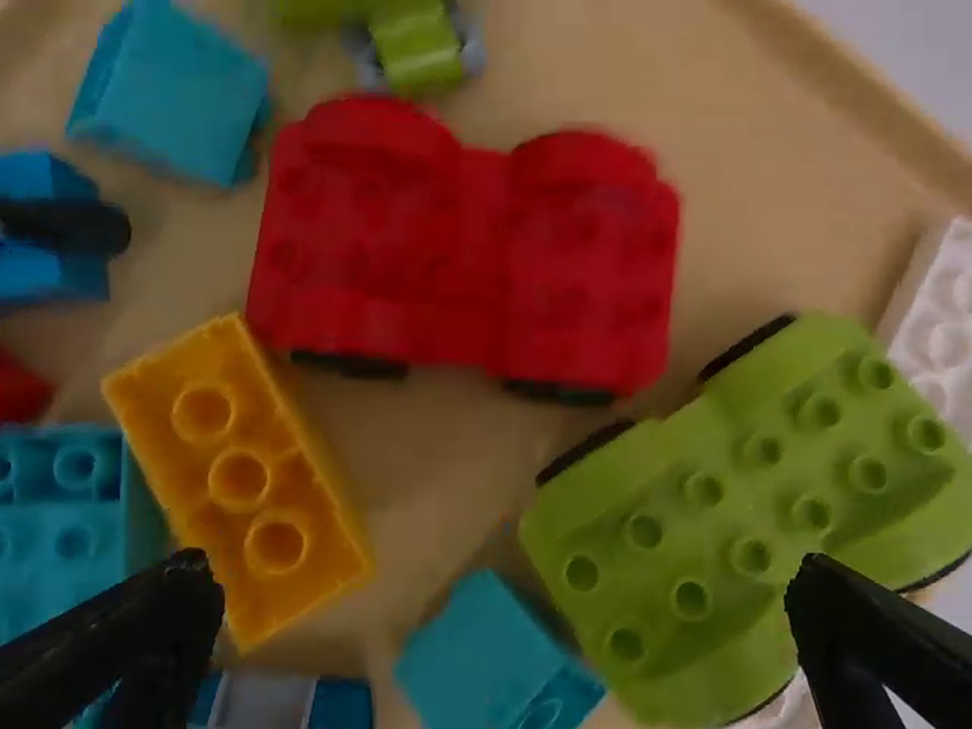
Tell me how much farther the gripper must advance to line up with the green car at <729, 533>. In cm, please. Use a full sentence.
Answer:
Looking down the gripper's axis, the fingertips are behind the green car at <729, 533> by 2.6 cm.
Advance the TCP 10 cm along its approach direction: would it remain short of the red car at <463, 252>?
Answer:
No.
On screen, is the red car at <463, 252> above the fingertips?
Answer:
Yes.
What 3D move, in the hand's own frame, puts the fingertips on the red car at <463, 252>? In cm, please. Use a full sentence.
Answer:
In the end effector's own frame, reaching the red car at <463, 252> takes a move of 0.8 cm left, 3.8 cm up and 5.9 cm forward.
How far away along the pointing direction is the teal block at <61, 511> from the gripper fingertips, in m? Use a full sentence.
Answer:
Looking down the gripper's axis, the fingertips are behind the teal block at <61, 511> by 0.028 m.
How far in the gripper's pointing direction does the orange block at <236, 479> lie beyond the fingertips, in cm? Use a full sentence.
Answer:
To be level with the orange block at <236, 479>, the gripper must still advance 3.4 cm.
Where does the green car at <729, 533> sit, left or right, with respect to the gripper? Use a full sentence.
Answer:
Relative to my fingers, the green car at <729, 533> is on my right.
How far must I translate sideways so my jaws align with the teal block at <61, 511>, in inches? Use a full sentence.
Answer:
The left/right displacement of the teal block at <61, 511> relative to the tool tip is 3.6 in left.
